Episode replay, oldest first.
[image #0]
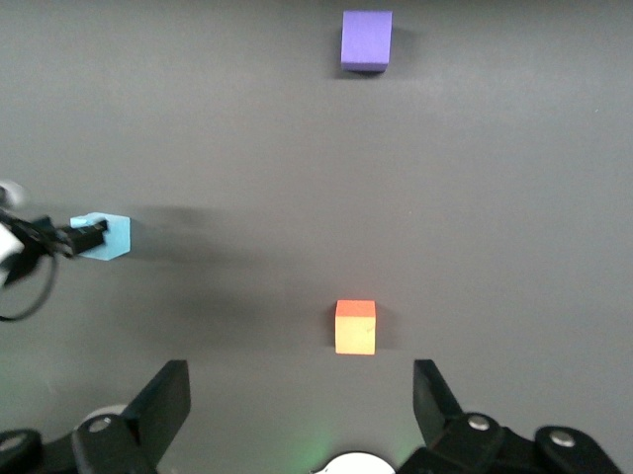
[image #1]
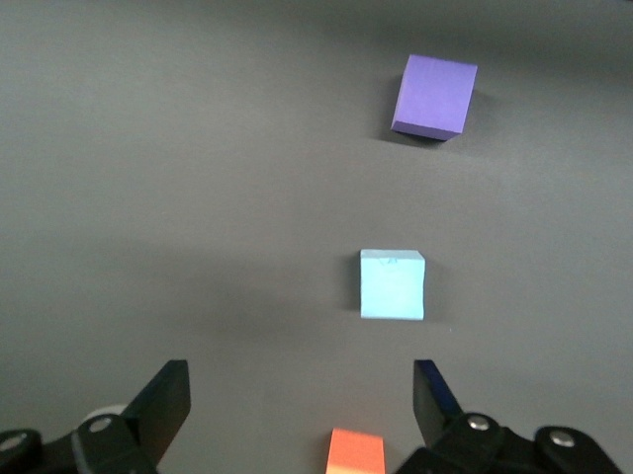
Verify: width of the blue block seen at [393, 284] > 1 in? Yes
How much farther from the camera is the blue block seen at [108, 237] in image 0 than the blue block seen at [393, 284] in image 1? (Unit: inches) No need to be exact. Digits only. 8
